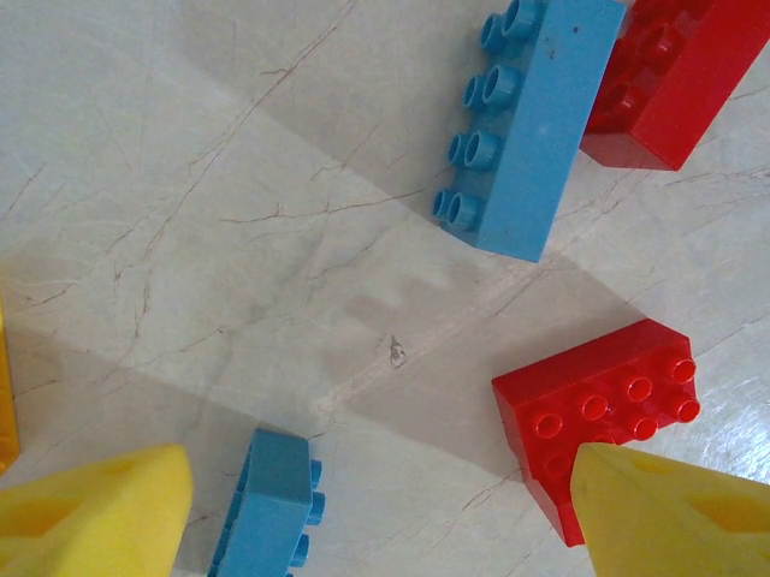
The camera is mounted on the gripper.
Compared with the red lego at (621, 385), the jaws are further to the left in the image.
Keeping the gripper fixed, to line up with it the long blue lego at (549, 48) would have to be pushed in this view to the left.
The way the long blue lego at (549, 48) must go, vertically in the frame, to land at the red lego at (621, 385) is down.
